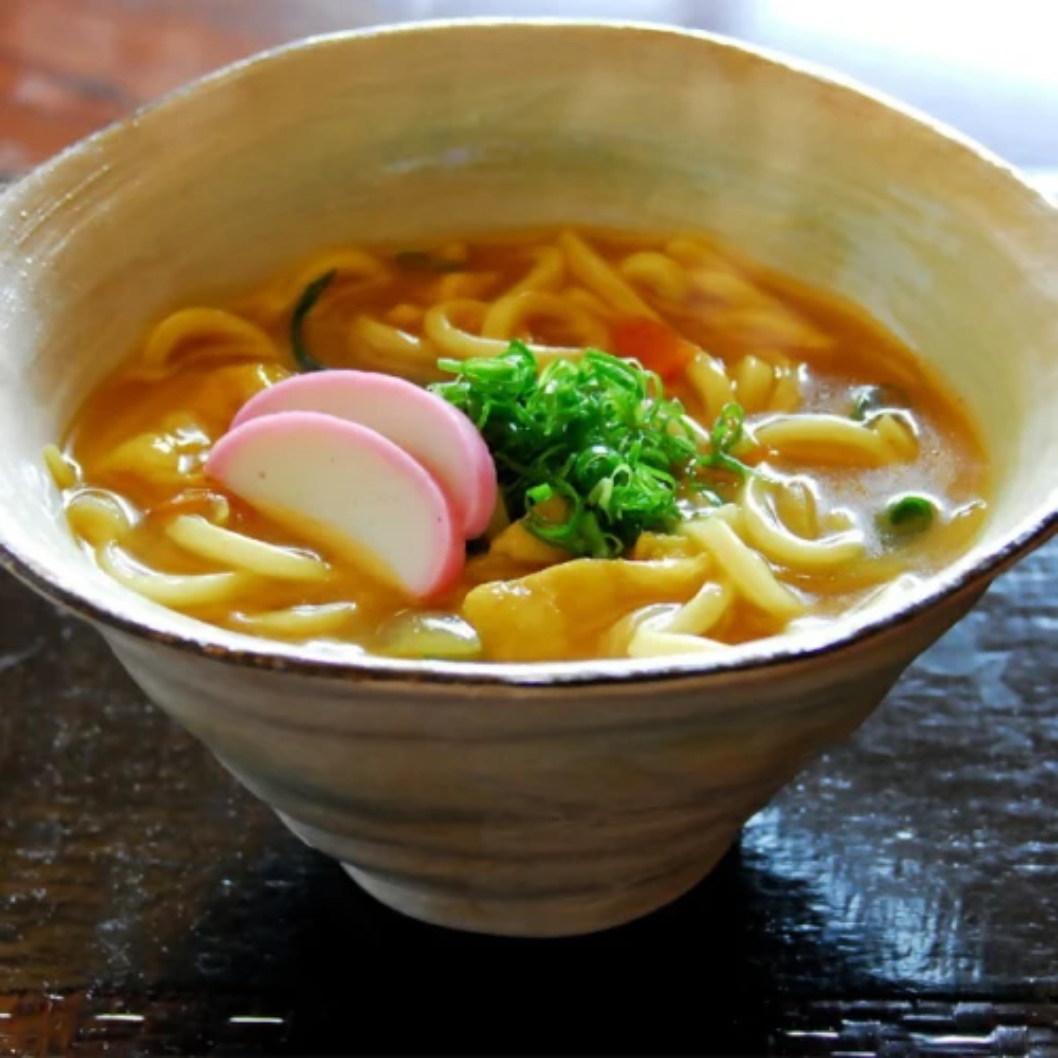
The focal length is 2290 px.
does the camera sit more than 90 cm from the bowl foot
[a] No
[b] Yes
a
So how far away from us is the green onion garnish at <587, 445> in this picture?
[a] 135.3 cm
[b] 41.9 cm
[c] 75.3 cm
b
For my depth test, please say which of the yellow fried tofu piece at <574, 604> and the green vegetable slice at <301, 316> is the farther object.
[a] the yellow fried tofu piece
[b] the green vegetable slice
b
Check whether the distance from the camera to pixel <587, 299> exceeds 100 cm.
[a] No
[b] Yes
a
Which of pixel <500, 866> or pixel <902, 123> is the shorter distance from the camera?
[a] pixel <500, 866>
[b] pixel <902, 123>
a
